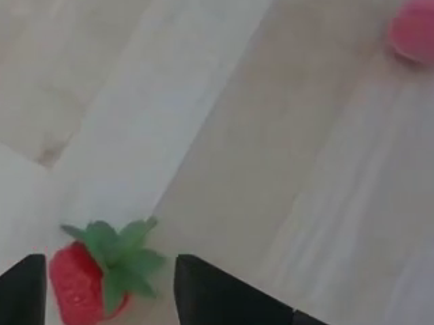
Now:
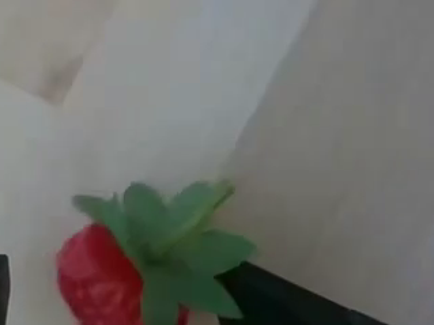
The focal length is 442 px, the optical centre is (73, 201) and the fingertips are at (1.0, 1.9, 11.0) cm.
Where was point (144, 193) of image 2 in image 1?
[104, 225]
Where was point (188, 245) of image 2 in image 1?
[130, 257]
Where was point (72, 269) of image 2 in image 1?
[60, 268]
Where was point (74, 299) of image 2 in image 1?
[59, 285]
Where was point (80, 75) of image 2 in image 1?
[66, 151]
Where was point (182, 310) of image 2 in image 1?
[126, 294]
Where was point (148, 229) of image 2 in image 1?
[106, 245]
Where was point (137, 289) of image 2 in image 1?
[99, 279]
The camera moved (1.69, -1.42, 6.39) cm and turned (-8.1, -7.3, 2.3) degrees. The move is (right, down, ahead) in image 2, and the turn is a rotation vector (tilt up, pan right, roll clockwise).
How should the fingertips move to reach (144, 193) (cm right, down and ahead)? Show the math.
In image 1: (104, 225)
Lens distortion: small
With the camera's turn undone = (104, 225) rotated by (8.1, 7.3, -2.3) degrees = (161, 160)
Disparity in y = 160 − 193 = -33 px
Pixels from centre = 160 − 201 = -41 px
Depth = (focal length × move down − pixels from centre × move ahead) ÷ disparity = (442 × (-1.42) − (-41) × 6.39) ÷ (-33) = (-627.64 − (-261.99)) ÷ (-33) = -365.65 ÷ (-33) = 11.1 cm
Right of the camera = (x − centre x) × depth ÷ focal length = (144 − 73) × 11.1 ÷ 442 = 1.8 cm
Down from the camera = (y − centre y) × depth ÷ focal length = (193 − 201) × 11.1 ÷ 442 = -0.2 cm
From the fingertips = (right, down, depth) − fingertips = (1.8, -0.2, 11.1) − (1.0, 1.9, 11.0) = (0.8, -2.1, 0.1) cm
Between the fingers? no
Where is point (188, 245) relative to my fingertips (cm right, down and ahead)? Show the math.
In image 1: (130, 257)
Lens distortion: small
With the camera's turn undone = (130, 257) rotated by (8.1, 7.3, -2.3) degrees = (189, 191)
Disparity in y = 191 − 245 = -54 px
Pixels from centre = 191 − 201 = -10 px
Depth = (focal length × move down − pixels from centre × move ahead) ÷ disparity = (442 × (-1.42) − (-10) × 6.39) ÷ (-54) = (-627.64 − (-63.9)) ÷ (-54) = -563.74 ÷ (-54) = 10.4 cm
Right of the camera = (x − centre x) × depth ÷ focal length = (188 − 73) × 10.4 ÷ 442 = 2.7 cm
Down from the camera = (y − centre y) × depth ÷ focal length = (245 − 201) × 10.4 ÷ 442 = 1.0 cm
From the fingertips = (right, down, depth) − fingertips = (2.7, 1.0, 10.4) − (1.0, 1.9, 11.0) = (1.7, -0.9, -0.6) cm
Between the fingers? yes
